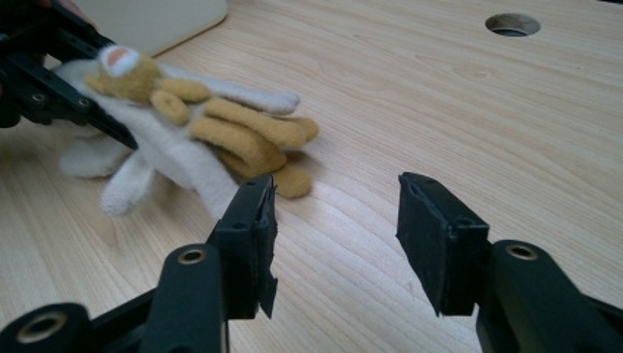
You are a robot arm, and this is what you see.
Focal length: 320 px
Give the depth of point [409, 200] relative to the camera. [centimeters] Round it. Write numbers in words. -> nine centimetres
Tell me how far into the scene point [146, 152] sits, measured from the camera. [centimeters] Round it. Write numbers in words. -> twenty centimetres
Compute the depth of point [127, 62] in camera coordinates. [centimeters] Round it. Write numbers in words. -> nineteen centimetres
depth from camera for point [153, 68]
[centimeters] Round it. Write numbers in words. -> twenty centimetres
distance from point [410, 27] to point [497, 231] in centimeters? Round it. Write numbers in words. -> twenty-five centimetres
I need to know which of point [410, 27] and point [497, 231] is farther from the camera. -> point [410, 27]
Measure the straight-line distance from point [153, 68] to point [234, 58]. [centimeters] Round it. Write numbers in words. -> sixteen centimetres
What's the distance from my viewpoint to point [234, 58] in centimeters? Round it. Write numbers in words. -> thirty-four centimetres
